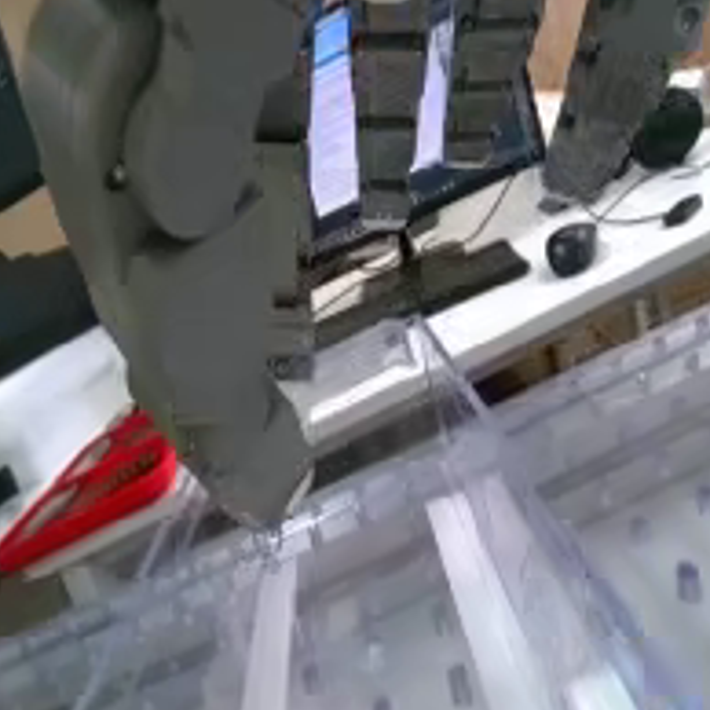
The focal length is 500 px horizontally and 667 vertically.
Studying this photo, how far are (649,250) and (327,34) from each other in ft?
1.980

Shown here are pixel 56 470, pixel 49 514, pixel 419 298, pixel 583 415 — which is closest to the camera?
pixel 583 415

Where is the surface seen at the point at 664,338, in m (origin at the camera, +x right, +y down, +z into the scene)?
(0.169, -0.007, 0.271)

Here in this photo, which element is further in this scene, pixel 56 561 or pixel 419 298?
pixel 419 298

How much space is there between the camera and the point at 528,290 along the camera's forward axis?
64.1 centimetres

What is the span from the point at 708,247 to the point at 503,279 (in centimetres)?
23.9

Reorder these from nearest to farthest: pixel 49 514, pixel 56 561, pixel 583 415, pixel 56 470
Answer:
pixel 583 415
pixel 56 561
pixel 49 514
pixel 56 470

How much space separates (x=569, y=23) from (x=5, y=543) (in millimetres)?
2552

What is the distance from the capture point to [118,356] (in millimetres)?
1134

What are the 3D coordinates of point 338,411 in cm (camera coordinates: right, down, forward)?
(-1.8, 4.8, 56.4)

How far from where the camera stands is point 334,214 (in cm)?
91.4

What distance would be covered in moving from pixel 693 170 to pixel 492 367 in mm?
486

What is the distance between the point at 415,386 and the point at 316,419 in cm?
11.4

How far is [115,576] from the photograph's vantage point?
0.589m

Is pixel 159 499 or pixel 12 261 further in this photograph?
pixel 12 261

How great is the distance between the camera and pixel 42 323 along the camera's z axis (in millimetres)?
953

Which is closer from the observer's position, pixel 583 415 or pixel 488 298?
pixel 583 415

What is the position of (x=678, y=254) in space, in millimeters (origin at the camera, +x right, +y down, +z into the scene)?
(367, -86, 561)

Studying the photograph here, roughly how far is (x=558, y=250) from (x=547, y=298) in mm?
65

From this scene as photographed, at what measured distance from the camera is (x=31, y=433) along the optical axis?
0.832m

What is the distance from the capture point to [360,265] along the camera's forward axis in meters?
1.181

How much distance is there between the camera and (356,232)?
910 mm

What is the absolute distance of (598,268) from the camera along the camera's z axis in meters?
0.603
